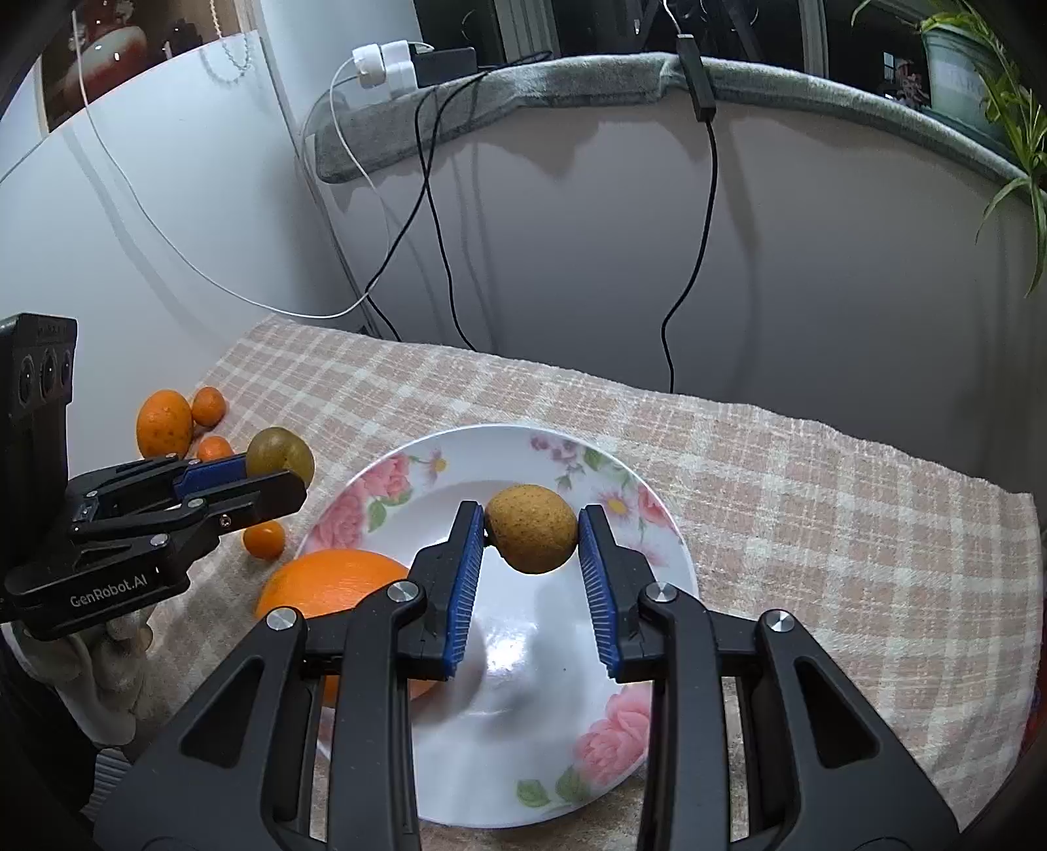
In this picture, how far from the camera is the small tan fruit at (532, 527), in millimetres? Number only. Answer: 113
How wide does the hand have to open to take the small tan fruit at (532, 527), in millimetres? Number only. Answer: 26
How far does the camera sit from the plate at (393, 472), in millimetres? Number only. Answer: 195
